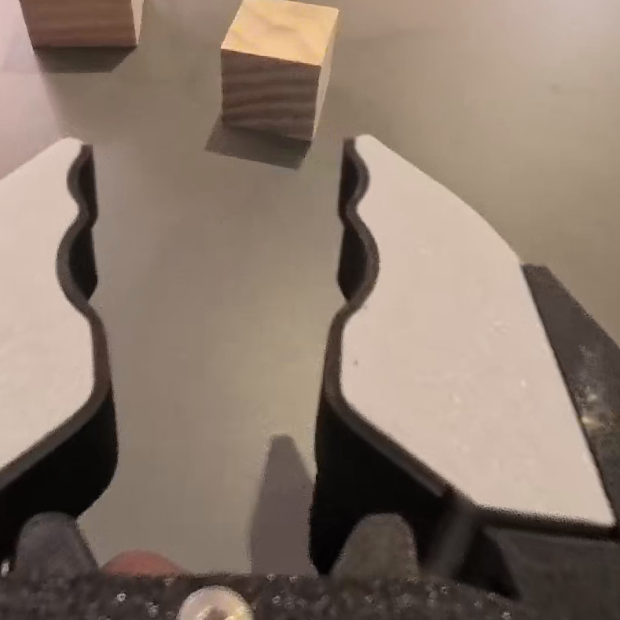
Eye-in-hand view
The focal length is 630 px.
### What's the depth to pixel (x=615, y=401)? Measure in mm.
80 millimetres

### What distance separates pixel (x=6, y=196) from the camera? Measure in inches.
3.8 inches

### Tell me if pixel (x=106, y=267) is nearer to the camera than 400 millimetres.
yes

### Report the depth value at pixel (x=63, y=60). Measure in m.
0.265 metres

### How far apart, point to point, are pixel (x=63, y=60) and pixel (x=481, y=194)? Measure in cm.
19.2 centimetres

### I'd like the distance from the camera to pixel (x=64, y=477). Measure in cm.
7.1 centimetres

